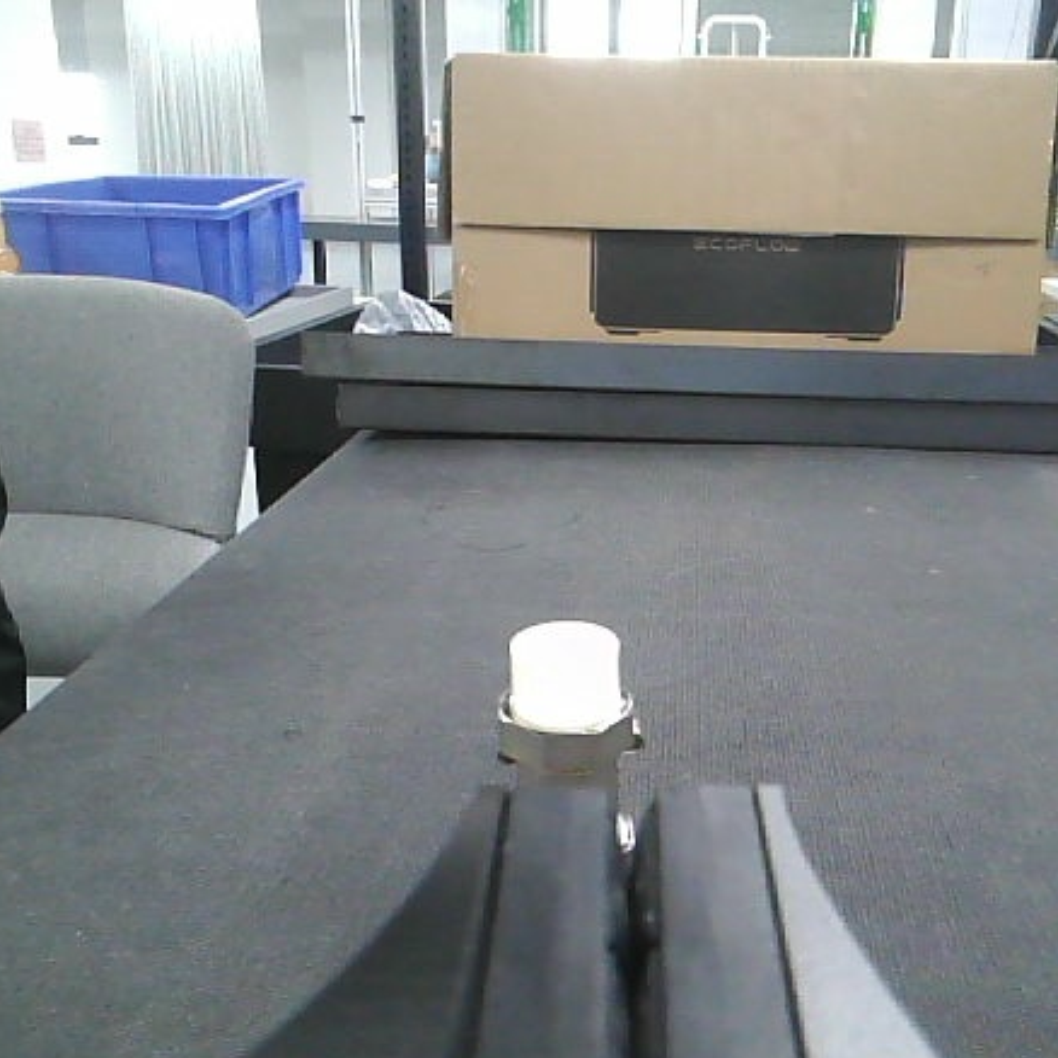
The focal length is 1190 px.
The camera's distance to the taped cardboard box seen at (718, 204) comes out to 34.9 in.
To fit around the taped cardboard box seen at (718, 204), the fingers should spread 8.2 in.
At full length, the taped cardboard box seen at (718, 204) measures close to 17.7 in.
